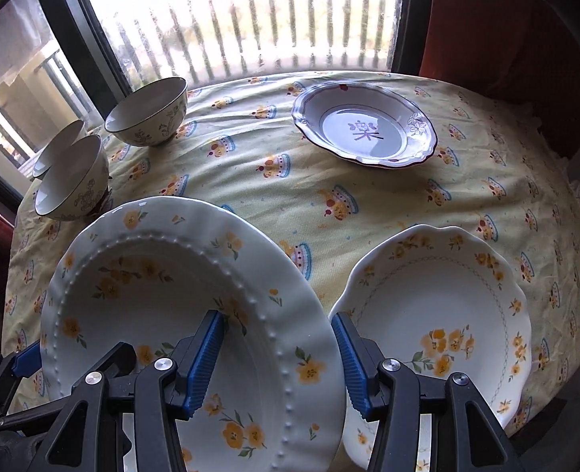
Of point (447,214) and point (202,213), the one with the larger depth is point (447,214).
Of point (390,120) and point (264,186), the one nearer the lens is point (264,186).
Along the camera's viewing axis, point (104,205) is twenty-six centimetres out.
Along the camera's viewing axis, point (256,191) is twenty-five centimetres out.
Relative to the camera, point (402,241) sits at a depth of eighteen centimetres.
